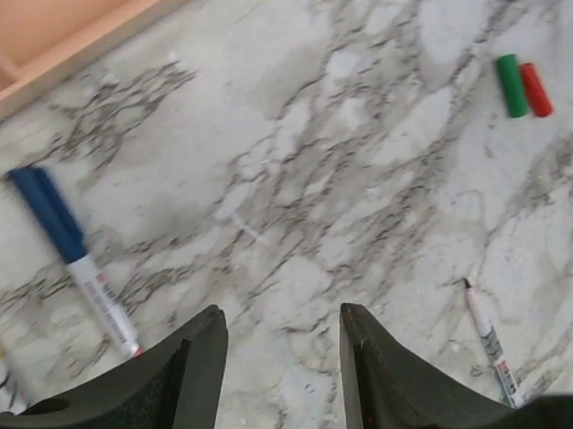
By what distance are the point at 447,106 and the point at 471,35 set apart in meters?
0.050

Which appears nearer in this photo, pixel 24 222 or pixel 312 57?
pixel 24 222

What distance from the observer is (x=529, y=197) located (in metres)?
0.345

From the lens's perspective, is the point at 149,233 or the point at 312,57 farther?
the point at 312,57

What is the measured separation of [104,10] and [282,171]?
106 millimetres

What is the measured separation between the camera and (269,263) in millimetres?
250

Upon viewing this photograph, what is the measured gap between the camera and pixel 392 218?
0.942ft

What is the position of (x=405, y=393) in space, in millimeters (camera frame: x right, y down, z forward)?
(20, 29, 78)

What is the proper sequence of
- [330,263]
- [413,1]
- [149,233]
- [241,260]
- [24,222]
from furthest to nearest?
[413,1] → [330,263] → [241,260] → [149,233] → [24,222]

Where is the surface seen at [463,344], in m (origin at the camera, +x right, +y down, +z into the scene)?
(0.119, 0.087, 0.317)

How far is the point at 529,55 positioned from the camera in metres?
0.341

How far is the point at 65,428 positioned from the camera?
5.1 cm

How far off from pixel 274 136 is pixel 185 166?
0.048 m

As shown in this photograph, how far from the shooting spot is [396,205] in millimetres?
288

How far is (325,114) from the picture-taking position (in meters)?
0.264

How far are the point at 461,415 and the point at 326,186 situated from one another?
0.205m

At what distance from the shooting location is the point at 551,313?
14.26 inches

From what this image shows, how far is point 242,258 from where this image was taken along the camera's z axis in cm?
24.4

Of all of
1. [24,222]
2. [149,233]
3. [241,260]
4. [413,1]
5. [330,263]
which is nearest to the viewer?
[24,222]

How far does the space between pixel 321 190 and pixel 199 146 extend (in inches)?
2.74

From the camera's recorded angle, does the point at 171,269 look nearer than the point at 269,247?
Yes

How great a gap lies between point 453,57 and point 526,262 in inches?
6.05

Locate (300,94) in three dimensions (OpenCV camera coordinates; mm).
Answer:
(7, -61, 257)
